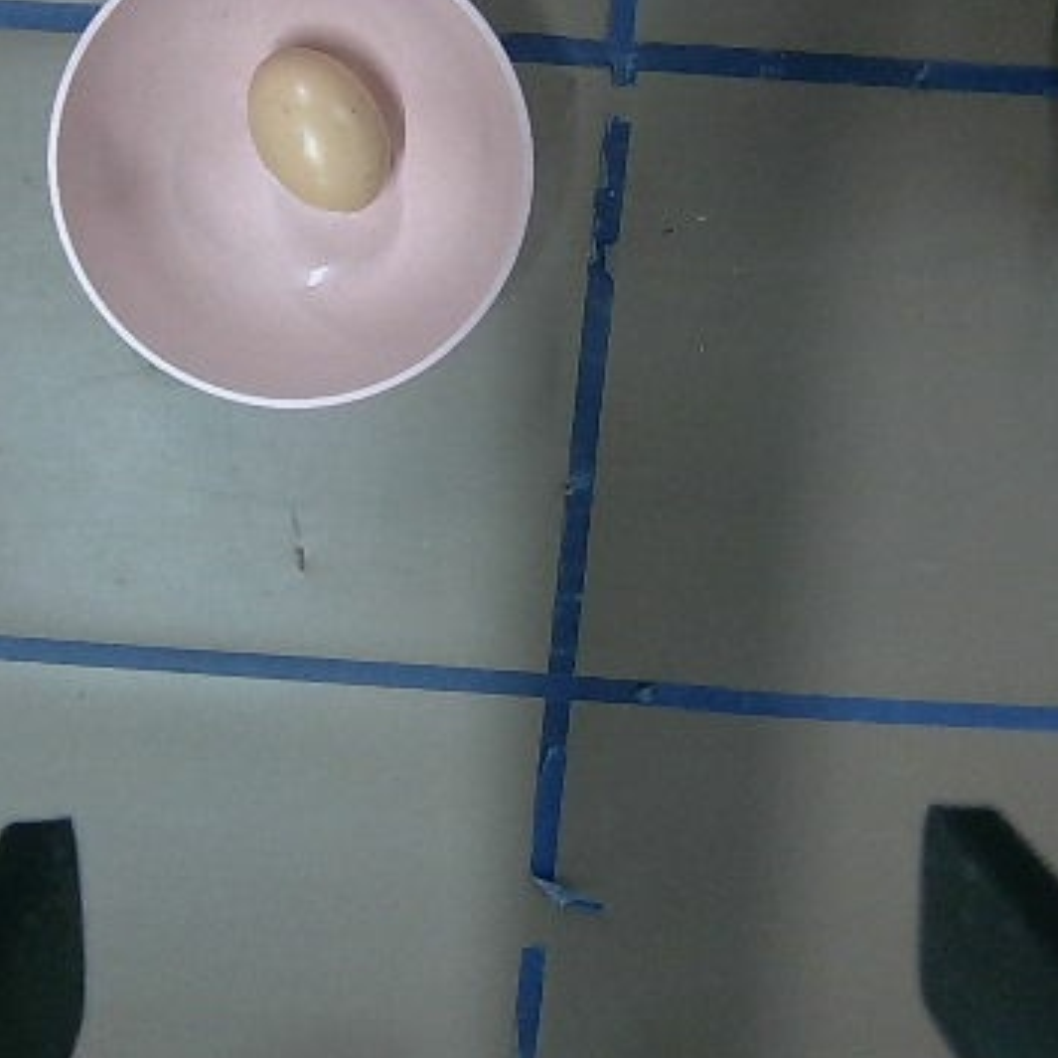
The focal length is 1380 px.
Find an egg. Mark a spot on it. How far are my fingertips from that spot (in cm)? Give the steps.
Where the fingertips would meet: at (490, 851), depth ≈ 16.0 cm
Egg: at (323, 126), depth ≈ 44.5 cm
Ahead = object depth − fingertip depth = 44.5 − 16.0 = 28.5 cm
Right of the fingertips ≈ -3.3 cm
Down from the fingertips ≈ -13.0 cm
Total distance = √(ahead² + right² + down²) = √(28.5² + (-3.3)² + (-13.0)²) = 31.5 cm
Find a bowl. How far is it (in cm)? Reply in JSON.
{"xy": [198, 233], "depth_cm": 48.4}
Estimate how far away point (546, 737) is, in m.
0.53
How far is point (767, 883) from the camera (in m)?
0.54
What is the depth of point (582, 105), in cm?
48.4
